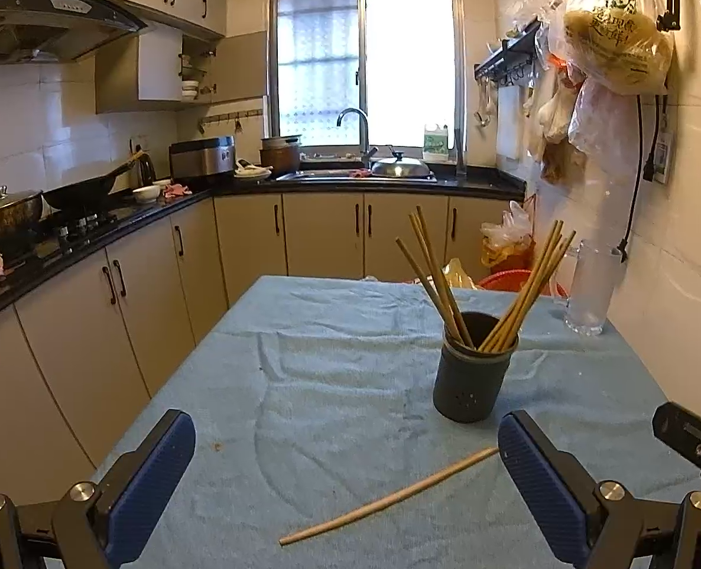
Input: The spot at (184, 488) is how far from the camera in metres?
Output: 0.28 metres
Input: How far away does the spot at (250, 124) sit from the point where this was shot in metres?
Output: 1.97 metres
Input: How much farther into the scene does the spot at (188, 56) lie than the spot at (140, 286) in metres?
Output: 0.58 metres
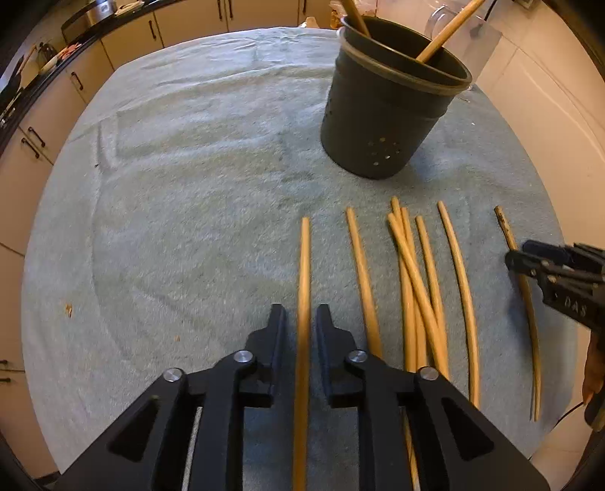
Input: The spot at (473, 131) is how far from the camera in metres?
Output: 0.20 metres
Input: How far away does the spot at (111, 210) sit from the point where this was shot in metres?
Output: 0.14 metres
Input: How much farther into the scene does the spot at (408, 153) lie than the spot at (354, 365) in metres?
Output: 0.06 metres
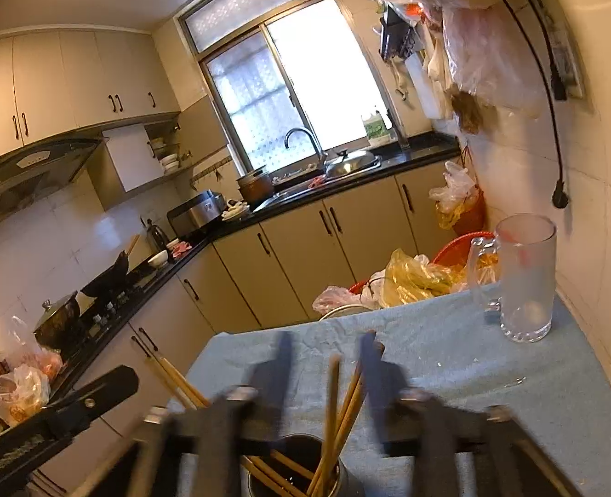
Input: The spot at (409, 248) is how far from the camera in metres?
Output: 1.36 metres
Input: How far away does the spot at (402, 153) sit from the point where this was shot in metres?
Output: 1.41 metres
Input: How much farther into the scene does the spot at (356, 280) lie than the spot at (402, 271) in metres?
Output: 0.80 metres
